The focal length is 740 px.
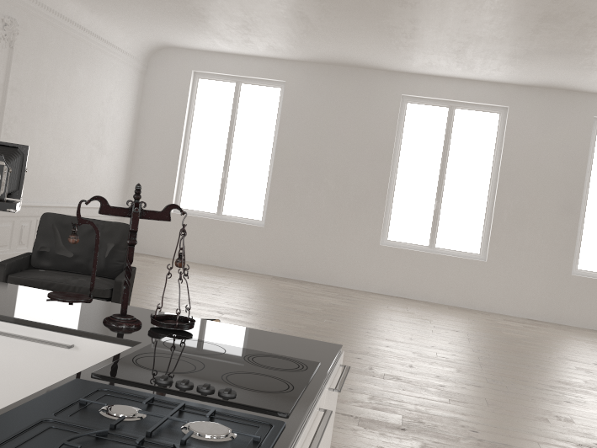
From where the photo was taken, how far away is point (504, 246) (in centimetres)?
1262

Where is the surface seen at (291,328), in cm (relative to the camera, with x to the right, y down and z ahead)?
(-8, 113, 817)

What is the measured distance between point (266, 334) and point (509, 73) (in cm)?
997

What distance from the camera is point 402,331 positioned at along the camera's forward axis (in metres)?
9.15

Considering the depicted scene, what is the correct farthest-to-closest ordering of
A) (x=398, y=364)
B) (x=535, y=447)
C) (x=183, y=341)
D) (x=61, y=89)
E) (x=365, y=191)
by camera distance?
(x=365, y=191) → (x=61, y=89) → (x=398, y=364) → (x=535, y=447) → (x=183, y=341)

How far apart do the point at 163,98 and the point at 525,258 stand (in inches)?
272

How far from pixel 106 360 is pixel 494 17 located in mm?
7718

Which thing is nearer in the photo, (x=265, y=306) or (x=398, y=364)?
(x=398, y=364)

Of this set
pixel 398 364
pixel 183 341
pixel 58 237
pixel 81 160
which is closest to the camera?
pixel 183 341

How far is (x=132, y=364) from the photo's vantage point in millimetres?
1999

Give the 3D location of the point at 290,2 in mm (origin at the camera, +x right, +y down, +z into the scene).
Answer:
(-105, -2770, 9177)

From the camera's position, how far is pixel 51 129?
10.4 meters

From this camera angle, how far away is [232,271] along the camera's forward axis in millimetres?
12846

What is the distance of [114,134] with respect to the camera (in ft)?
41.4

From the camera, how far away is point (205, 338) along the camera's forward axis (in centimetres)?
252

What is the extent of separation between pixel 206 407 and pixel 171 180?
472 inches

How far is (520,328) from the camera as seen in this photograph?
11.1m

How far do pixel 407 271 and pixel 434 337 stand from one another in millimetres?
3827

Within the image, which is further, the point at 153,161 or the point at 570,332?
the point at 153,161

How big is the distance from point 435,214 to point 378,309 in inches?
110

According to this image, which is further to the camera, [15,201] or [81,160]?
[81,160]

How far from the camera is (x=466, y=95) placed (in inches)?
499

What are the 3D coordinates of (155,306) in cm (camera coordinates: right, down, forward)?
(-158, 91, 821)
